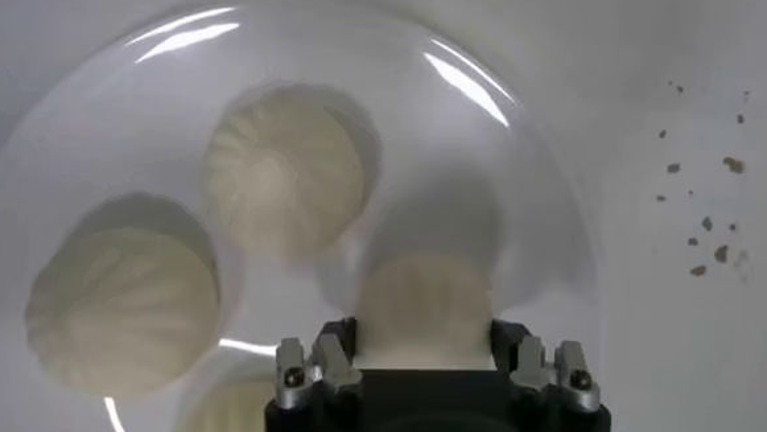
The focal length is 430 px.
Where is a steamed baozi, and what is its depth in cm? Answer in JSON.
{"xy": [123, 305], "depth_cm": 19.5}
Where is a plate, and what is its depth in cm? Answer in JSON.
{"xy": [469, 194], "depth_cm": 24.2}
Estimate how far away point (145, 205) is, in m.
0.224
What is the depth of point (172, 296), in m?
0.204
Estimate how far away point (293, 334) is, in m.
0.237
